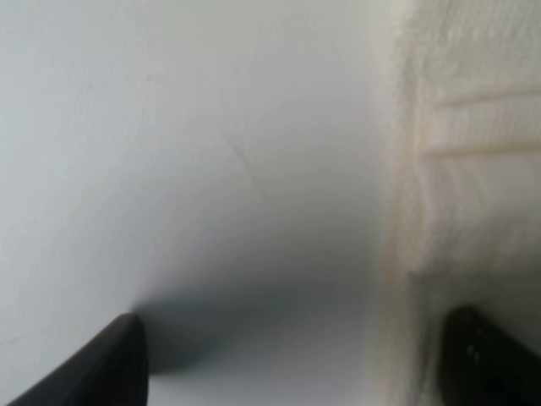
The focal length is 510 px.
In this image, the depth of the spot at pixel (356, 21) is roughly 9.4 centimeters.
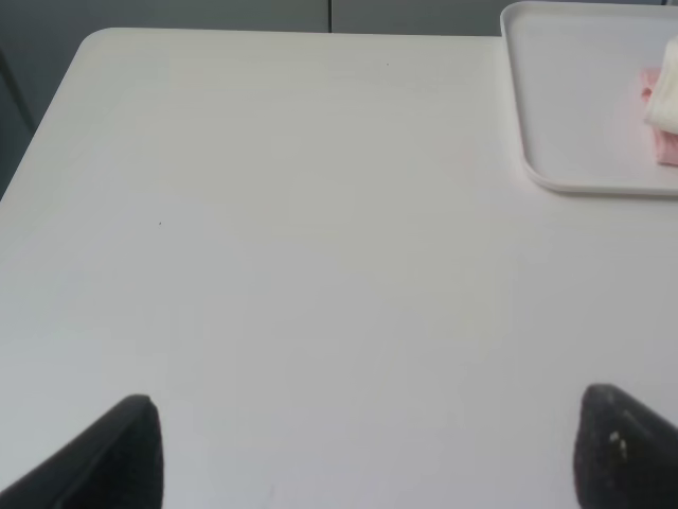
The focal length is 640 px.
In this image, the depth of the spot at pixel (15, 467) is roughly 37.2 centimeters.
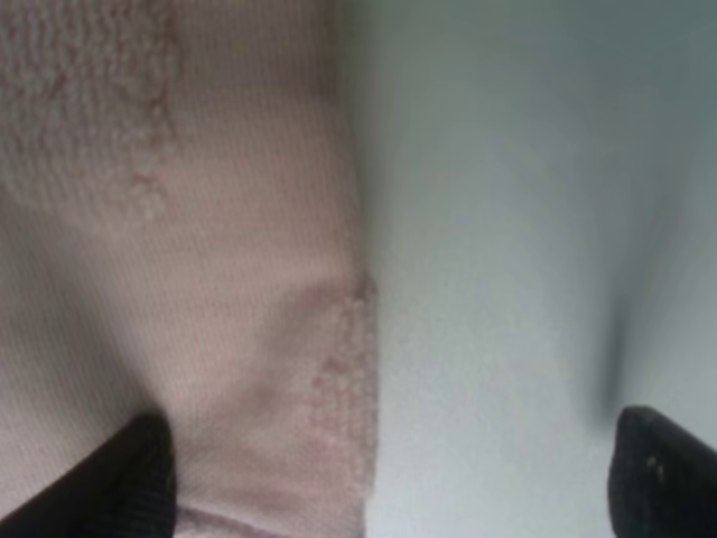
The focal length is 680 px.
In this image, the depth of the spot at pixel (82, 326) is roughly 12.3 centimeters.
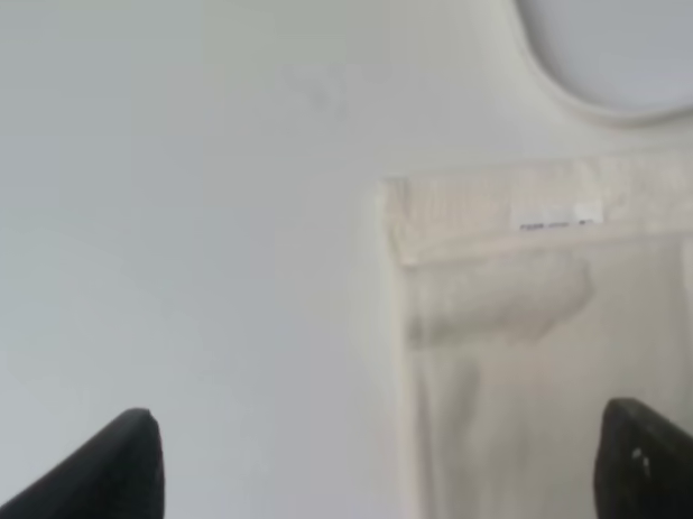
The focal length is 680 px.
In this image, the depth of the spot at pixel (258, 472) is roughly 20.3 centimeters.
